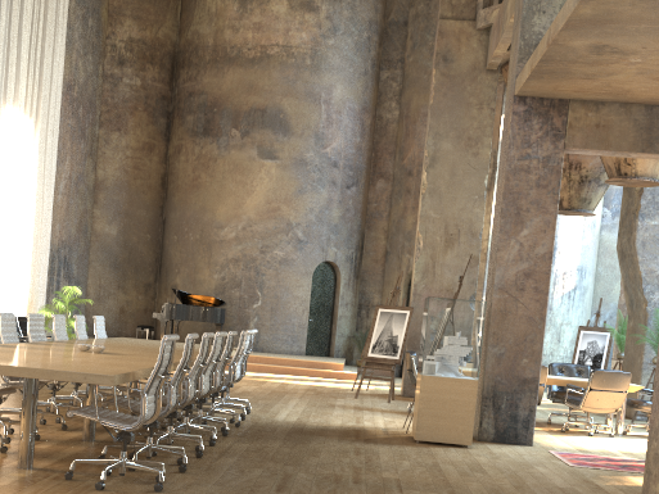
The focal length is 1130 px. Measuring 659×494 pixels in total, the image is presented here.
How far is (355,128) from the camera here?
27.6 meters

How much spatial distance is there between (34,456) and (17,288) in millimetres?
12951

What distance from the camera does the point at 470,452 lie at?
37.6 feet

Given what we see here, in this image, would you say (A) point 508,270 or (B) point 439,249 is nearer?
(A) point 508,270

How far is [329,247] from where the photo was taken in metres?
27.0

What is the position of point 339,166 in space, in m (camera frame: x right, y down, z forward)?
(0.22, -1.88, 27.22)

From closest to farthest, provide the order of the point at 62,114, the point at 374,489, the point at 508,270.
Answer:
the point at 374,489
the point at 508,270
the point at 62,114

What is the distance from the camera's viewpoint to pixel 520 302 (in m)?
12.8

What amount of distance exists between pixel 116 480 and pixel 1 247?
13.0 m

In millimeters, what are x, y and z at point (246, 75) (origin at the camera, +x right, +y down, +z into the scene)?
(-1952, -3935, 26751)

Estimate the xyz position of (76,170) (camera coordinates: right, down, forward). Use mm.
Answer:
(-5604, -1707, 25075)

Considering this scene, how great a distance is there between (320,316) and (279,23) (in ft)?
22.3

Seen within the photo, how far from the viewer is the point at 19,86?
20005 millimetres

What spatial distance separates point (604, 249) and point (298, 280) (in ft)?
24.7

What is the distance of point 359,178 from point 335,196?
37.4 inches

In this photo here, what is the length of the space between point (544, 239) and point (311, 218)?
14183mm

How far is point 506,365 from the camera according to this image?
41.9 ft

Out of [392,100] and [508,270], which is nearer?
[508,270]

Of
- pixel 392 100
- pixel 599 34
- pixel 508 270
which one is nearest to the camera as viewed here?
pixel 599 34

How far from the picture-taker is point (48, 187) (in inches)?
880

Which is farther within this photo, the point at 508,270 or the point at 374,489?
the point at 508,270

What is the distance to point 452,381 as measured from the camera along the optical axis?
11.9m

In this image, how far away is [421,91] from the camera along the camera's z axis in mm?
27574
